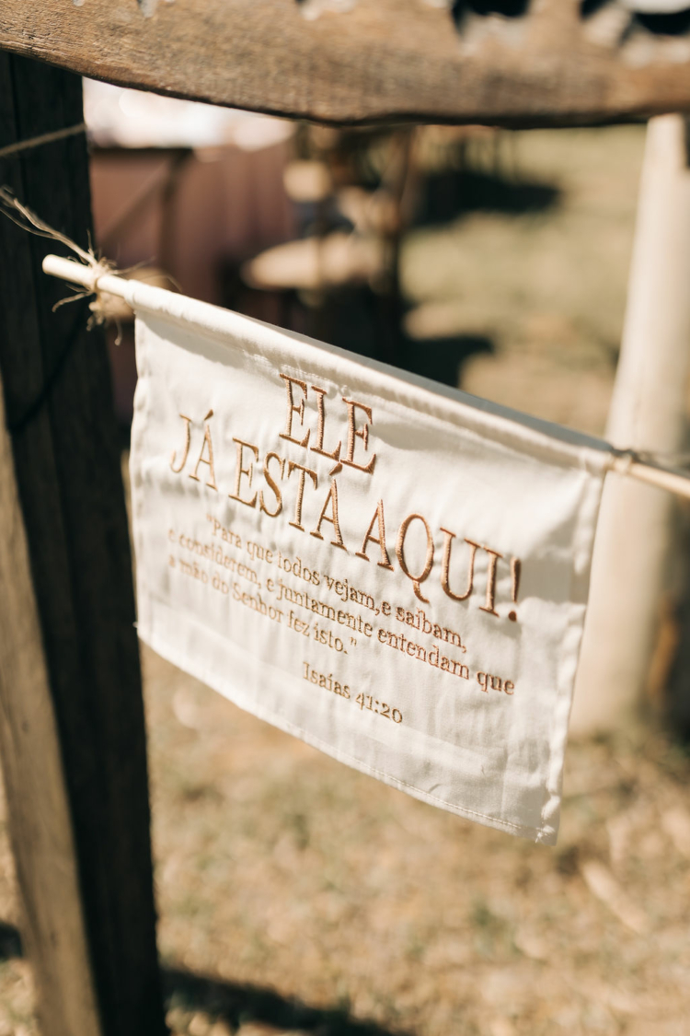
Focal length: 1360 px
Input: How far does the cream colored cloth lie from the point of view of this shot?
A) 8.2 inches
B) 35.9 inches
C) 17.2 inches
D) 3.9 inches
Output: B
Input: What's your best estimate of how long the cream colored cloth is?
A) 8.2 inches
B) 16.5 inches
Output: B
